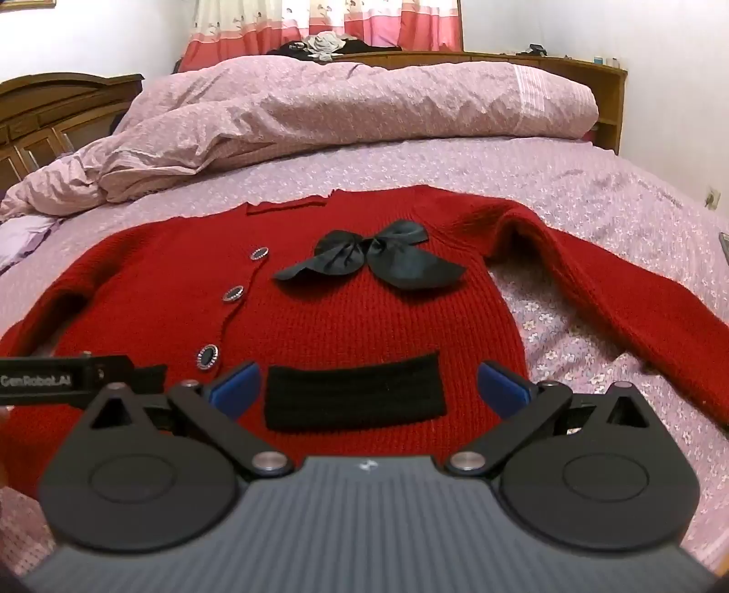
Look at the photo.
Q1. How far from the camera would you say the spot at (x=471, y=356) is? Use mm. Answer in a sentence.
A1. By my estimate, the spot at (x=471, y=356) is 219 millimeters from the camera.

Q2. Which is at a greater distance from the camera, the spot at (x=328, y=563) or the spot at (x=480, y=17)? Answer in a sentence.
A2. Between the spot at (x=328, y=563) and the spot at (x=480, y=17), the object deeper in the scene is the spot at (x=480, y=17).

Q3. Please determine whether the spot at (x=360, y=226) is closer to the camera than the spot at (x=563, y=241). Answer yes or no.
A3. no

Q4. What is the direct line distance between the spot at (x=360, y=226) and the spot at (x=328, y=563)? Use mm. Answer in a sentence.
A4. From the spot at (x=360, y=226) to the spot at (x=328, y=563) it is 357 millimeters.

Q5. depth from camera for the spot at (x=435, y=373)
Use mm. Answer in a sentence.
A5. The camera sees the spot at (x=435, y=373) at a depth of 215 millimeters.

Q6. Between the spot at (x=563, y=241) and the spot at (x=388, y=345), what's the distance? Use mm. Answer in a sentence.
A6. Measured in 3D, the distance from the spot at (x=563, y=241) to the spot at (x=388, y=345) is 214 millimeters.

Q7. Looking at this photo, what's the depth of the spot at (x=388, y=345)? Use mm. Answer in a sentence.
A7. The distance from the camera to the spot at (x=388, y=345) is 234 millimeters.

